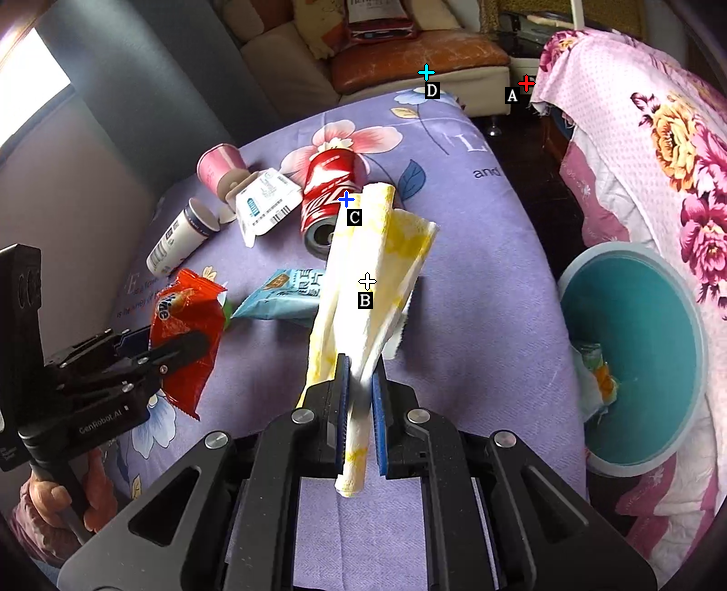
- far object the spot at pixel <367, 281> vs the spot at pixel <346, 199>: The spot at pixel <346, 199>.
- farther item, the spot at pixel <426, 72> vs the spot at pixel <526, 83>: The spot at pixel <526, 83>.
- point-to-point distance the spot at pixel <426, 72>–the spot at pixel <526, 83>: 59.5 cm.
